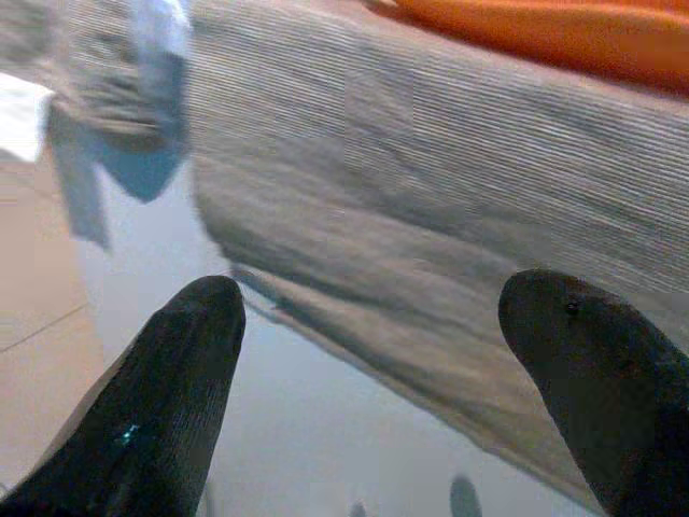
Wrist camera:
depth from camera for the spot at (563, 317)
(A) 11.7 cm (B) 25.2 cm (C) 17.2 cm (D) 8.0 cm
D
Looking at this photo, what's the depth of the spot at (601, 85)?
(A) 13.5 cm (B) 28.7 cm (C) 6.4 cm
A
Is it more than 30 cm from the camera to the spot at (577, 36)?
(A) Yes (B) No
B
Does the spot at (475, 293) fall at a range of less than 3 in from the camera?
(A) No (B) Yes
A
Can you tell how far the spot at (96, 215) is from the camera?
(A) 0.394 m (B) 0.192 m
A
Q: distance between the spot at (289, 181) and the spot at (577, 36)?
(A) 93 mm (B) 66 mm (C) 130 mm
C
